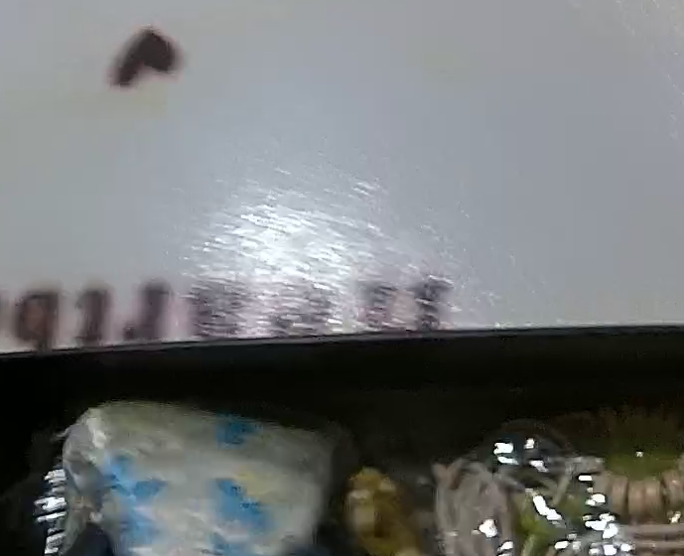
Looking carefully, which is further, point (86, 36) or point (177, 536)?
point (86, 36)

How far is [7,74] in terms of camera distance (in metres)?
0.287

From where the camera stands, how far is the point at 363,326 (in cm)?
20.9

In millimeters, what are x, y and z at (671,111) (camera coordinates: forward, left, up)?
(205, -101, 51)

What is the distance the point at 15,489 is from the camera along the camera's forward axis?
0.529 feet

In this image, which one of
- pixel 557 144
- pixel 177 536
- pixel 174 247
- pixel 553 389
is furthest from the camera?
pixel 174 247

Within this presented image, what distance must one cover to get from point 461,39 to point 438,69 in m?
0.014

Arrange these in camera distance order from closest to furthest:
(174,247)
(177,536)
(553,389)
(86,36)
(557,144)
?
(177,536)
(553,389)
(557,144)
(174,247)
(86,36)

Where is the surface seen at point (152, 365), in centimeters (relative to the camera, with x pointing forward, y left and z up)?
(14.4, 3.8, -1.7)

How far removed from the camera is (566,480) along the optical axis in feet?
0.495

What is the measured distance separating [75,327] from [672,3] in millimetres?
228

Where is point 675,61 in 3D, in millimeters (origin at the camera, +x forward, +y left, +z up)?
(209, -106, 69)

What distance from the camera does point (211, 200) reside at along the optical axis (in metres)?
0.236

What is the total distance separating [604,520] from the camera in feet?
0.472

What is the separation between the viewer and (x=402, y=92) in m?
0.230

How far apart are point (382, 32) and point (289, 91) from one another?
0.124 ft

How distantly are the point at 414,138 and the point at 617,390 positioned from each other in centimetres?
10.4

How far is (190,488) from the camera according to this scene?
0.392ft

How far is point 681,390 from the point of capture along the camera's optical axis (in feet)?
0.488

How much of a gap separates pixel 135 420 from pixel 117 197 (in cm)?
13.3

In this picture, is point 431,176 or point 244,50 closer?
point 431,176

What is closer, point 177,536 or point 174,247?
point 177,536
